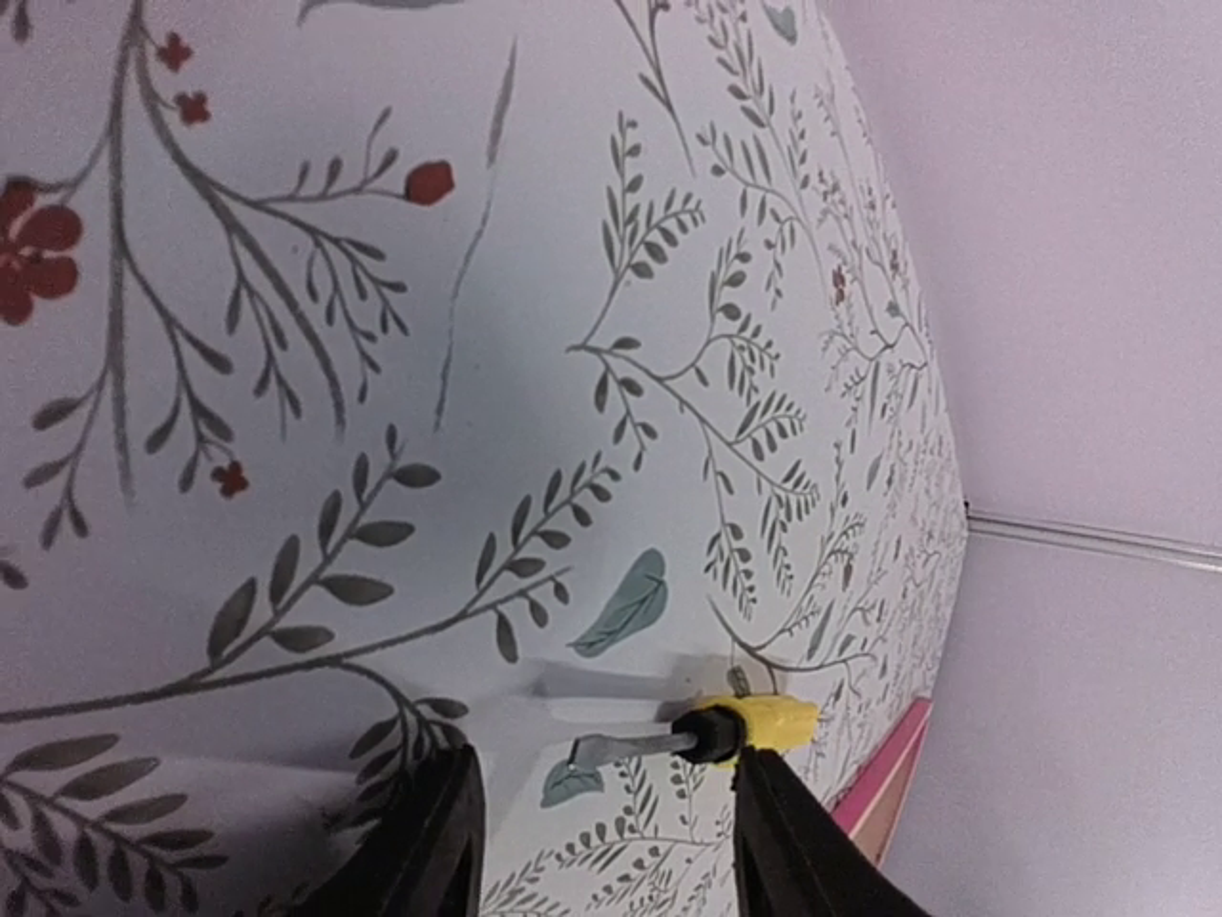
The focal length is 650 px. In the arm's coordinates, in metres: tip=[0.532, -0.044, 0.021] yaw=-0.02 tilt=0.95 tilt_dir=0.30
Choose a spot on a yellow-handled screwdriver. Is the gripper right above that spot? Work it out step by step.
Yellow-handled screwdriver: pixel (755, 725)
Where the gripper would land: (512, 732)
Error right in the picture ≈ 0.074 m
Error up in the picture ≈ -0.034 m
Picture right, in the arm's axes = (cos(yaw), sin(yaw)) = (cos(-0.02), sin(-0.02)) = (1.000, -0.020)
Picture up, in the arm's axes = (-sin(yaw), cos(yaw)) = (0.020, 1.000)
Move = error right * picture right + error up * picture up = 0.074 * (1.000, -0.020) + (-0.034) * (0.020, 1.000) = (0.073, -0.035) m
New position = tip + move = (0.532, -0.044) + (0.073, -0.035) = (0.605, -0.079) m
Length of the move = sqrt(0.073^2 + (-0.035)^2) = 0.081 m
Lined up (within 0.02 m)? 0.081 >= 0.02, so no
